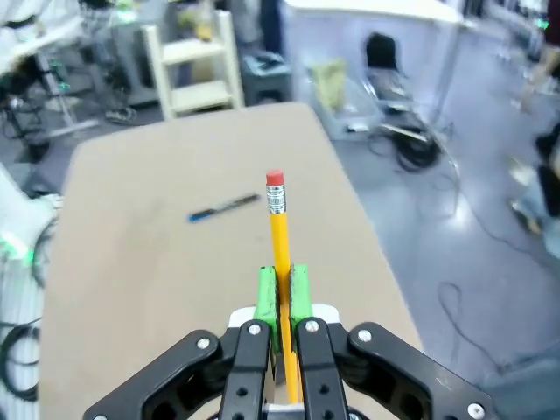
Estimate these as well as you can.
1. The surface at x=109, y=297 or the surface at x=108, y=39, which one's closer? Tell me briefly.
Should be the surface at x=109, y=297.
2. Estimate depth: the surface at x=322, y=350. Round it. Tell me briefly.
Estimated at 0.1 m.
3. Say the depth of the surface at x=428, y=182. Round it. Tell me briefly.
That's 1.8 m.
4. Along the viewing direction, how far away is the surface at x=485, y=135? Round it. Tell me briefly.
Depth: 2.2 m.
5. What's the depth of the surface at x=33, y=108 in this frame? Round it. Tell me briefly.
Close to 2.2 m.
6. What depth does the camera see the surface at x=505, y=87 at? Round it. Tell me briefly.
The camera is 2.9 m from the surface at x=505, y=87.
